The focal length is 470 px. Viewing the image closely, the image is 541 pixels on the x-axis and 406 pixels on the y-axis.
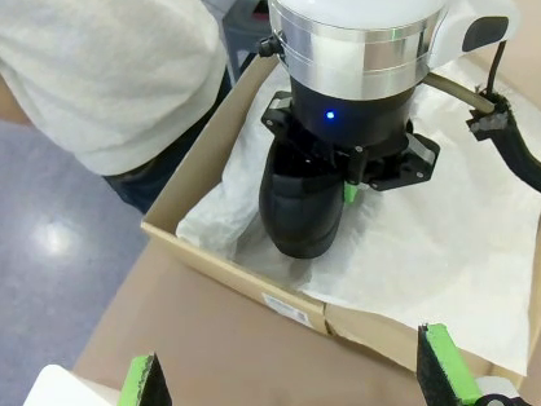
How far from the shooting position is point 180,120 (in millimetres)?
764

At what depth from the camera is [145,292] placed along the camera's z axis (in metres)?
0.57

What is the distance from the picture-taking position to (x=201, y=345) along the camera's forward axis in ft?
1.74

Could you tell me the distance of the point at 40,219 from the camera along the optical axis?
1.88 meters

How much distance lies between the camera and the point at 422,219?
0.44 m

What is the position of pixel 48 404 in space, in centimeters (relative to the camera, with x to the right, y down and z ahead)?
(-21.7, 19.6, 39.4)

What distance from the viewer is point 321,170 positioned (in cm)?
35.1

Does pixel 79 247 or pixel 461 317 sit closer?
pixel 461 317

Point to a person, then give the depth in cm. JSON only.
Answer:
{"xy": [38, 10], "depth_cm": 49.5}

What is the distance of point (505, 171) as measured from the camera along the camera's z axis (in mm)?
494

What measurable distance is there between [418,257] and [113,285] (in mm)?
1458

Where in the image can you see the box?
(219, 256)

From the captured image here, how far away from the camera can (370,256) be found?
41.5cm

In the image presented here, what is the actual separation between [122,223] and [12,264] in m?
0.57

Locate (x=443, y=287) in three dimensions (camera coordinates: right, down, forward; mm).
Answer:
(171, 84, 440)

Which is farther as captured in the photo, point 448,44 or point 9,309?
point 9,309

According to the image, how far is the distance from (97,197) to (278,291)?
5.310 feet

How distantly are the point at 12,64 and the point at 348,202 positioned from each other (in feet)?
1.55

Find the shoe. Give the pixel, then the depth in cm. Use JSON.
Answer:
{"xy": [302, 211], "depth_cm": 36.2}
